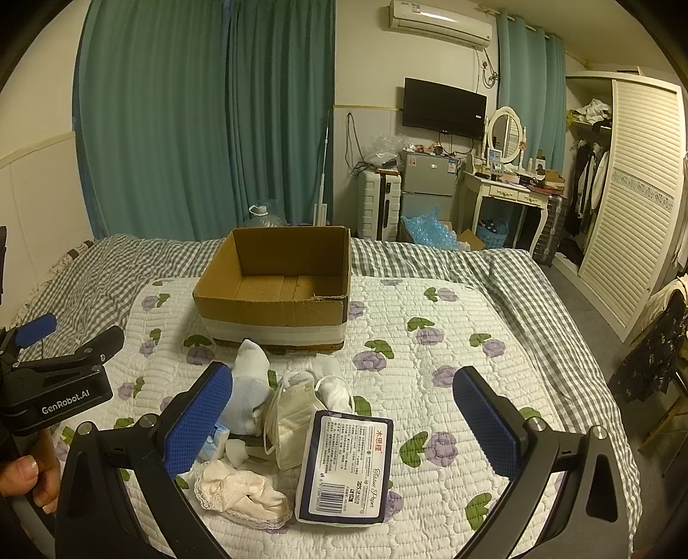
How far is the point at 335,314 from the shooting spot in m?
0.34

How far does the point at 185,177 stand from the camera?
1.41 metres

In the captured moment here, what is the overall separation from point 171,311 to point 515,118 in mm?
2684

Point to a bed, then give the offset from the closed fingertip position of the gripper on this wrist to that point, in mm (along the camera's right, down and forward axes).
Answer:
(538, 284), offset (463, -46, 379)

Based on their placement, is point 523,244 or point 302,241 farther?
point 523,244

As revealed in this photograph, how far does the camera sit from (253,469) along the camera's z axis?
24.3 centimetres

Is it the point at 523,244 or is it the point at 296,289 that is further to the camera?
the point at 523,244

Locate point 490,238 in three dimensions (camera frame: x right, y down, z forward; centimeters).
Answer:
(119.6, -40.6, 189.0)

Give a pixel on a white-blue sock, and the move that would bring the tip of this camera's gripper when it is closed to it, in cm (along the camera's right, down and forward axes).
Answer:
[252,387], offset (-10.6, 7.8, 14.8)

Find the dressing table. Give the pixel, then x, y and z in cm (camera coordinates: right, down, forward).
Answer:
(512, 183), at (139.3, -86.7, 173.9)

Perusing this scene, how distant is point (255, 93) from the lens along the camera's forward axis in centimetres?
172.2

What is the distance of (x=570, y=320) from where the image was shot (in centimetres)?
41.8

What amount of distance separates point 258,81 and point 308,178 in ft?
3.42

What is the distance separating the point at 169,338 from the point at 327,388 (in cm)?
31.0

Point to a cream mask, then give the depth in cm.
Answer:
(293, 413), 27.5 cm

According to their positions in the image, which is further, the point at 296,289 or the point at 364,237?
the point at 364,237

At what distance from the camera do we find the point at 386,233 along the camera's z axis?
1.97 m

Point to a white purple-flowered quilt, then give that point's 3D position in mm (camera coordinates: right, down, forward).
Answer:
(430, 353), at (138, 102, 395)

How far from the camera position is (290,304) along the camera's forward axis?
32.7cm

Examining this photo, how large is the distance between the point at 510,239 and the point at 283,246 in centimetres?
255.1

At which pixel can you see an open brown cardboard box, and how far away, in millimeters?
(275, 310), 330 millimeters

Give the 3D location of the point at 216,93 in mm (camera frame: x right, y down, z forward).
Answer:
(-1018, -1573, 1517)

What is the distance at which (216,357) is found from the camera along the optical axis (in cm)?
38.2
